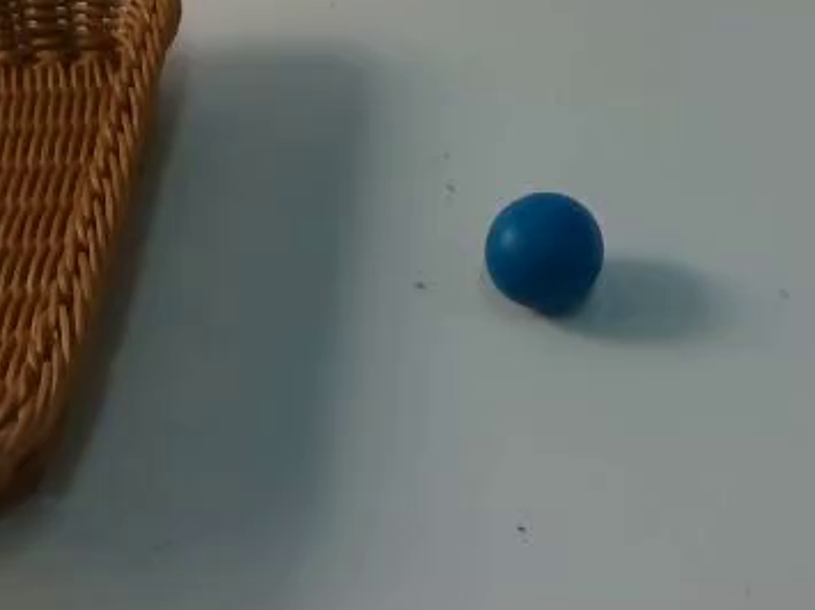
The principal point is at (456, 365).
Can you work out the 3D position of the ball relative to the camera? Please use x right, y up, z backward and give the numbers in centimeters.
(3.1, 4.2, -50.5)
